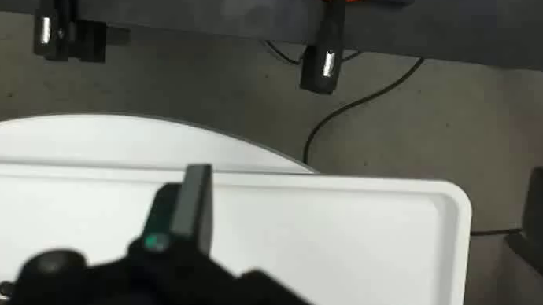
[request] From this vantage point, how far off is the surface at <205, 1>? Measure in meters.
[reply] 0.472m.
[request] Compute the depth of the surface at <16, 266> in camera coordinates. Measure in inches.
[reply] 22.8in.
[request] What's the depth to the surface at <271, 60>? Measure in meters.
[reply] 1.317m.
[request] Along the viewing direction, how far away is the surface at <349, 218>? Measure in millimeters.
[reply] 575mm.
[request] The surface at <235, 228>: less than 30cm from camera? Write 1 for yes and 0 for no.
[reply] 0
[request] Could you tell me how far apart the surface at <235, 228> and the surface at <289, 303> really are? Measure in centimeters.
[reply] 48.6cm.
